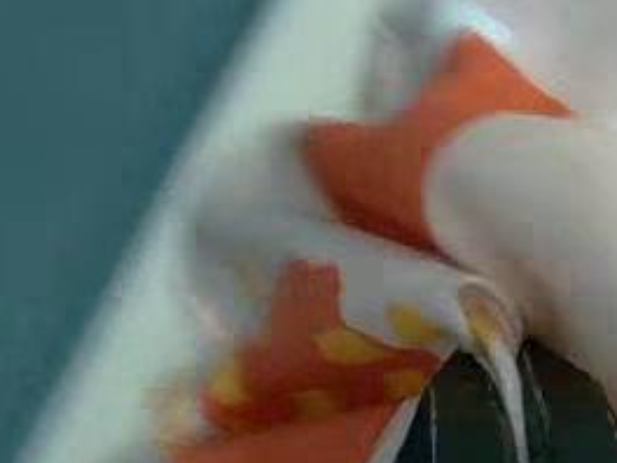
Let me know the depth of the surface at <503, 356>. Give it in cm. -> 9cm
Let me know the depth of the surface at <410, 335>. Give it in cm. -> 10cm
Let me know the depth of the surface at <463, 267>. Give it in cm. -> 10cm
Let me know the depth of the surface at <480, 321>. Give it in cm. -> 10cm
